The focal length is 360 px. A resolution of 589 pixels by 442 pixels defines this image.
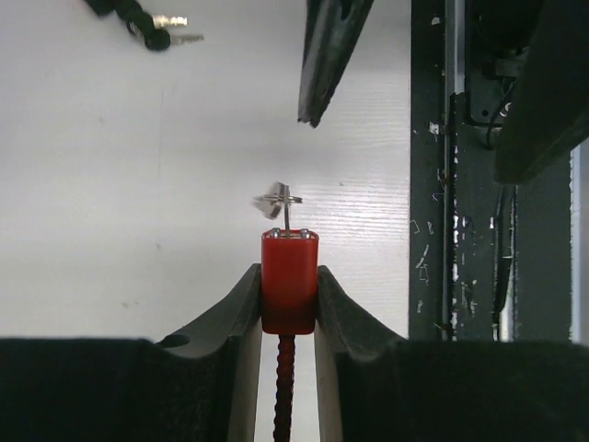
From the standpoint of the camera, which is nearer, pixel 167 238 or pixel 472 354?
pixel 472 354

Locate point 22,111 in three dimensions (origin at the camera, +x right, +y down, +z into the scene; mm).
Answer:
(-254, -106, 328)

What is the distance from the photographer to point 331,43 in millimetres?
72

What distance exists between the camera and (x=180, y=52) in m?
0.337

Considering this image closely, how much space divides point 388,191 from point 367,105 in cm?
8.6

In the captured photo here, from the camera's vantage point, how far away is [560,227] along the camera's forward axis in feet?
1.150

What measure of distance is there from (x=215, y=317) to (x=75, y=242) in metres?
0.302

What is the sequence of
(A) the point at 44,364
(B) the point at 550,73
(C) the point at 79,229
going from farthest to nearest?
(C) the point at 79,229 → (B) the point at 550,73 → (A) the point at 44,364

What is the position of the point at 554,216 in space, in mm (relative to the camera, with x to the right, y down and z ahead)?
(256, -9, 350)

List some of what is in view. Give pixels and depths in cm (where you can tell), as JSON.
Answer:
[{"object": "silver key", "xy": [281, 204]}, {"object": "black fob", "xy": [156, 28], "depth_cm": 32.9}, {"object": "small red padlock", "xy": [289, 276], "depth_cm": 11.0}]

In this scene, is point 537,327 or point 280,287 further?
point 537,327

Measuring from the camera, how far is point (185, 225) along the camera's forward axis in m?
0.335

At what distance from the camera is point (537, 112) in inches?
3.49

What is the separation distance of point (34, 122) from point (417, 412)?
15.98 inches

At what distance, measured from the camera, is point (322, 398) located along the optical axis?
0.103 metres

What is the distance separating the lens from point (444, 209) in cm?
36.6

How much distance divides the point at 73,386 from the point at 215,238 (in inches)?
12.21

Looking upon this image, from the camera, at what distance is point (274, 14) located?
0.343m
